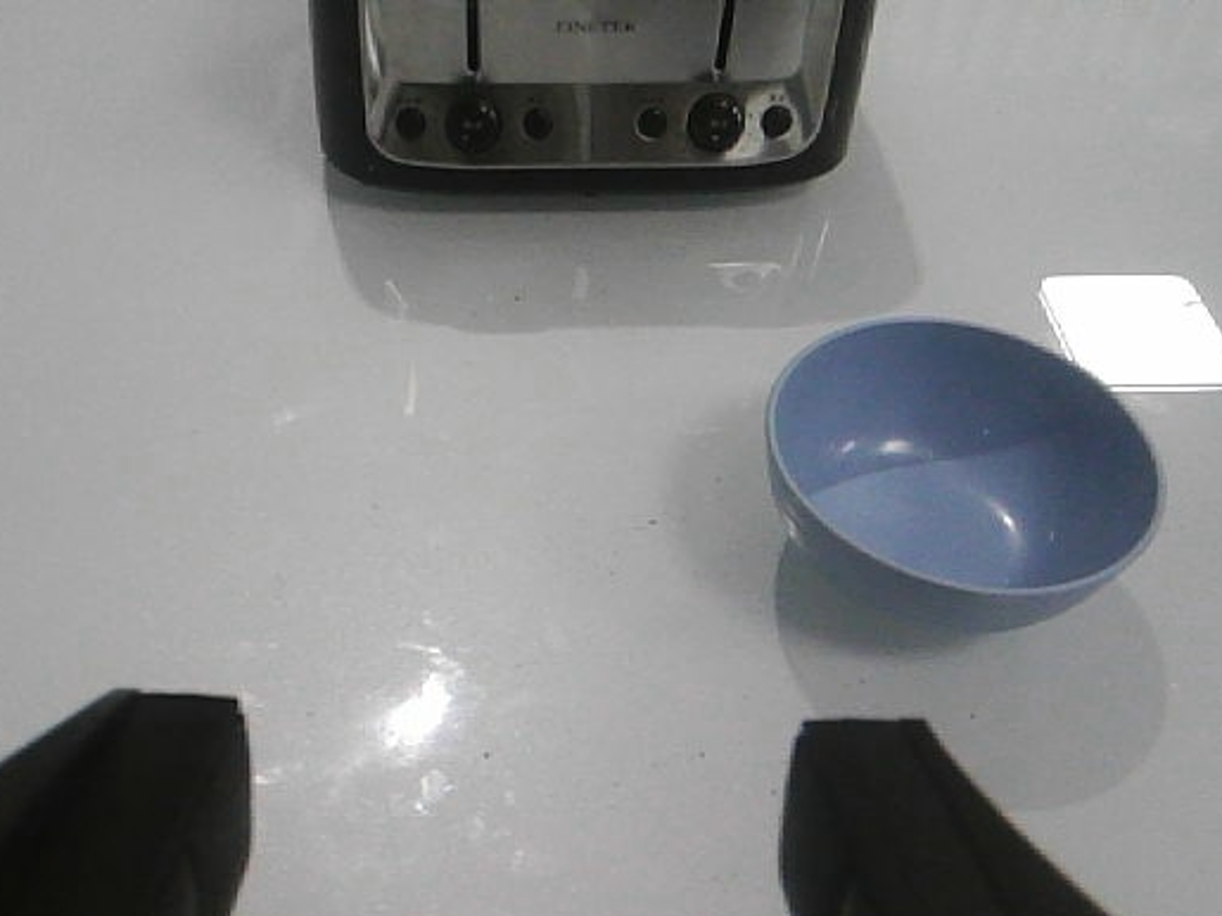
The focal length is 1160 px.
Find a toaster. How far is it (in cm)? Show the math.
Location: (442, 93)
Opposite edges: (316, 94), (855, 94)
Size in the image = 855 - 316 = 539 px
Real size ≈ 25.9 cm
Depth = focal length * real size / size in the image = 1160 * 25.9 / 539 = 55.7 cm
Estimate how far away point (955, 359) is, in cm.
45.9
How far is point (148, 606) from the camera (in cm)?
42.5
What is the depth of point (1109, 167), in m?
0.632
